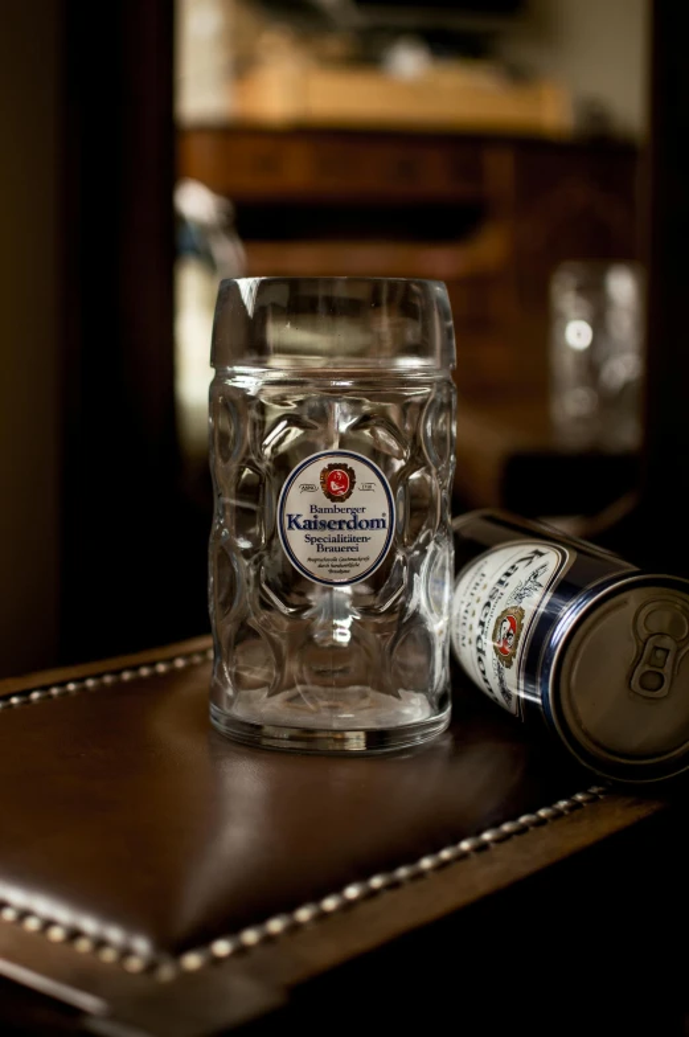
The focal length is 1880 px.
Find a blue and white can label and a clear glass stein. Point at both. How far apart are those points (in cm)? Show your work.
Blue and white can label: pixel (503, 613), depth ≈ 78.8 cm
Clear glass stein: pixel (332, 512), depth ≈ 75.2 cm
Difference across the image ≈ 8.2 cm
Depth difference = 78.8 - 75.2 = 3.6 cm
Straight-line distance = sqrt(difference across the image^2 + depth difference^2) = sqrt(8.2^2 + 3.6^2) = 9.0 cm
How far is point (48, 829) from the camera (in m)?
0.694
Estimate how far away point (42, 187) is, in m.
1.097
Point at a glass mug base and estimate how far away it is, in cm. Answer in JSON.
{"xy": [329, 736], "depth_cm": 77.1}
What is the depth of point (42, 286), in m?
1.106
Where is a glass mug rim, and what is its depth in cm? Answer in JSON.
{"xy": [332, 324], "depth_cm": 77.3}
